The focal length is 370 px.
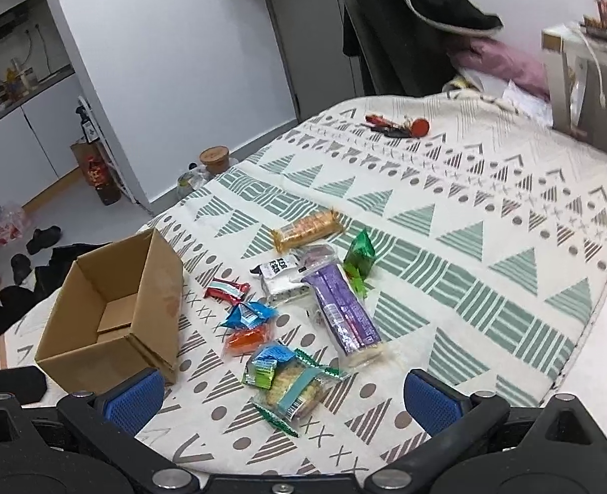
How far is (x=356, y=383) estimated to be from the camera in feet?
1.120

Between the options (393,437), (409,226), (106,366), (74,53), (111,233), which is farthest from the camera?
(111,233)

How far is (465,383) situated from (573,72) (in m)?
1.011

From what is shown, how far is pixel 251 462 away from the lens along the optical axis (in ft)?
0.963

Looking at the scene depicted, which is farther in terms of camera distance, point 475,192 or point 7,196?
point 7,196

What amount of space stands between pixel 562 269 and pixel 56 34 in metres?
3.298

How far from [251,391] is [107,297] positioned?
12.66 inches

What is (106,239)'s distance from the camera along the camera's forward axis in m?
1.593

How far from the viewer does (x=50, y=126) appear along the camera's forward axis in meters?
2.053

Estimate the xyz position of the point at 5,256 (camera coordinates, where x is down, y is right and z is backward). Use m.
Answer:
(0.011, -1.819, -1.761)

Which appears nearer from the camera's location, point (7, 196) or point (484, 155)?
point (484, 155)

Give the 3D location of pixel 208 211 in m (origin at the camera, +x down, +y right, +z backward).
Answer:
(-0.067, -0.173, -0.673)

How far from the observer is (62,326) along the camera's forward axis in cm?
41.4

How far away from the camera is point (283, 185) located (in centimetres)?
67.5

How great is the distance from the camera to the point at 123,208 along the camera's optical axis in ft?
5.822

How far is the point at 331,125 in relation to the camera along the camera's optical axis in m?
0.815

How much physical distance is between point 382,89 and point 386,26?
185 mm

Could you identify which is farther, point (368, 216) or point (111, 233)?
point (111, 233)

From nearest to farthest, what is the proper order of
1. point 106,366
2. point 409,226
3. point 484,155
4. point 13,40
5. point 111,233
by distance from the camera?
point 106,366 → point 409,226 → point 484,155 → point 111,233 → point 13,40

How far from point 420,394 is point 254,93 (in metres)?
1.840

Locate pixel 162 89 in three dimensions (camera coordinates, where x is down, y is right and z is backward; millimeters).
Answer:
(-689, -591, -1433)

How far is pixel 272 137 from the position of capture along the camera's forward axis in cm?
190.5

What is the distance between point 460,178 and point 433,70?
477mm
